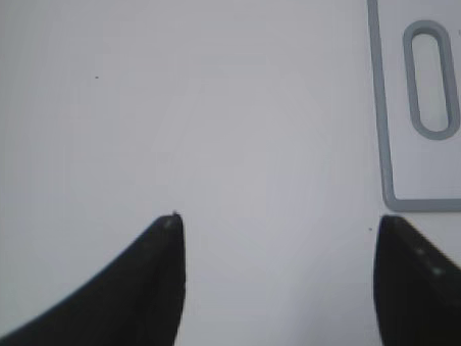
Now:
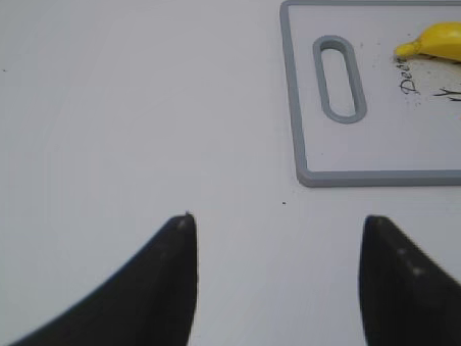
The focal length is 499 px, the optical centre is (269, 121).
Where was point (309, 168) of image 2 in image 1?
[396, 195]
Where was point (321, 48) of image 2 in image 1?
[413, 35]
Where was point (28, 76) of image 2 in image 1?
[117, 83]
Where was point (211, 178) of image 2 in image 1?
[298, 201]
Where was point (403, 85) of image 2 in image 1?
out of view
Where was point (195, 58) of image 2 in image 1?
[276, 55]
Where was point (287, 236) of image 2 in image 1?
hidden
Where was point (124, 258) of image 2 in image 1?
[226, 285]
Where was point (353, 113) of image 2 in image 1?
[445, 127]
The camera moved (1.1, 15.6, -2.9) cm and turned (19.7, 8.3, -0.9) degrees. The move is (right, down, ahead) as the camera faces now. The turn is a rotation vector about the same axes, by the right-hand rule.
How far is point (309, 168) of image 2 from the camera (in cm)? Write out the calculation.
Same point in image 1: (396, 195)
Lens distortion: small
Corrected for the turn = (396, 195) rotated by (-19.7, -8.3, 0.9) degrees = (328, 385)
Disparity in y = 385 − 168 = 217 px
Pixels from centre = 385 − 121 = 264 px
Depth = (focal length × move down − pixels from centre × move ahead) ÷ disparity = (499 × 15.6 − 264 × (-2.9)) ÷ 217 = (7784.4 − (-765.6)) ÷ 217 = 8550 ÷ 217 = 39.4 cm
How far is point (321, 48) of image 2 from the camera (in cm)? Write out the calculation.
Same point in image 1: (413, 35)
Lens distortion: small
Corrected for the turn = (413, 35) rotated by (-19.7, -8.3, 0.9) degrees = (337, 210)
Disparity in y = 210 − 48 = 162 px
Pixels from centre = 210 − 121 = 89 px
Depth = (focal length × move down − pixels from centre × move ahead) ÷ disparity = (499 × 15.6 − 89 × (-2.9)) ÷ 162 = (7784.4 − (-258.1)) ÷ 162 = 8042.5 ÷ 162 = 49.6 cm
